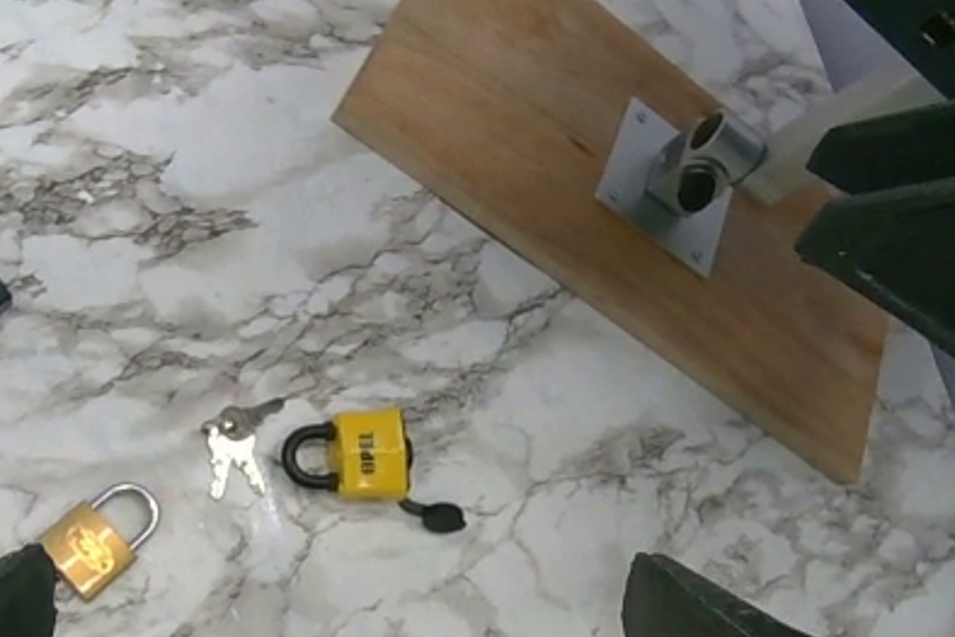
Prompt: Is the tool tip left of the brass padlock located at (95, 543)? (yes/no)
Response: No

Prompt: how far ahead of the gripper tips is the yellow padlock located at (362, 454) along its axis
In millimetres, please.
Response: 232 mm forward.

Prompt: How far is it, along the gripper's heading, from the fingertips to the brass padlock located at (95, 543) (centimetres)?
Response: Something like 16.5 cm.

